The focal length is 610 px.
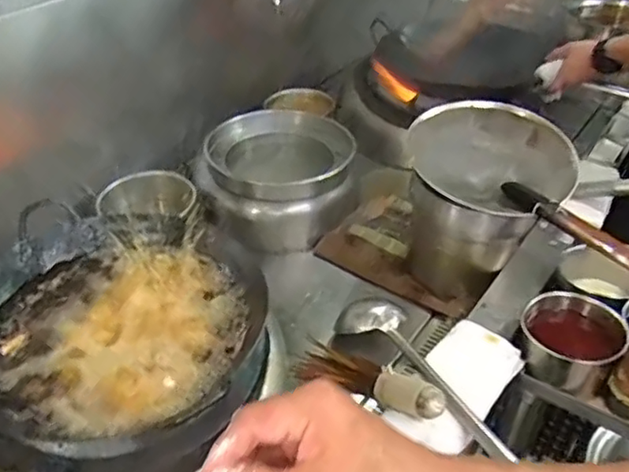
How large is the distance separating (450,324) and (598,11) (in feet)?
4.815

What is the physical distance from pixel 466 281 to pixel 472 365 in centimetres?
23.0

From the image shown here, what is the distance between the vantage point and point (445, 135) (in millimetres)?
1206

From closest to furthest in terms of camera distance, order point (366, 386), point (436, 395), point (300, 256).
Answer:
point (436, 395) → point (366, 386) → point (300, 256)

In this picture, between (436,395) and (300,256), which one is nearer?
(436,395)

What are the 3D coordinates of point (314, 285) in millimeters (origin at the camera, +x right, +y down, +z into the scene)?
(-1, 105, 1307)

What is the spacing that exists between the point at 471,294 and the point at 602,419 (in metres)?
0.342

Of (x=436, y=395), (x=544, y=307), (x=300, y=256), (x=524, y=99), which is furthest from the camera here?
(x=524, y=99)

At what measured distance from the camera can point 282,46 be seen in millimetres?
1667

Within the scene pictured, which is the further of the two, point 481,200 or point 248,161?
point 248,161

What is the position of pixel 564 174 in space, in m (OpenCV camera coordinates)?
(0.455, -0.112, 1.150)

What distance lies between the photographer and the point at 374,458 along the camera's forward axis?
13.74 inches

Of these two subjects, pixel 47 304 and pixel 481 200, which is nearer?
pixel 47 304

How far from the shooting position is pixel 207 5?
158.5 centimetres

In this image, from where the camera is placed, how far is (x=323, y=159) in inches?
56.57

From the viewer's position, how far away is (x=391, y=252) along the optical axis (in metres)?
1.297

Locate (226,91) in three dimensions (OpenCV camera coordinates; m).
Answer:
(-0.263, -0.430, 1.803)

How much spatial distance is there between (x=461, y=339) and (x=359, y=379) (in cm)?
19.4

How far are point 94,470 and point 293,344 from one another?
0.409m

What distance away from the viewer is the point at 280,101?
5.385ft

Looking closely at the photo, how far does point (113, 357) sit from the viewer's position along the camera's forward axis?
2.639ft

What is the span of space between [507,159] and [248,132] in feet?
1.914

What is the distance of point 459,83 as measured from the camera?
5.165ft
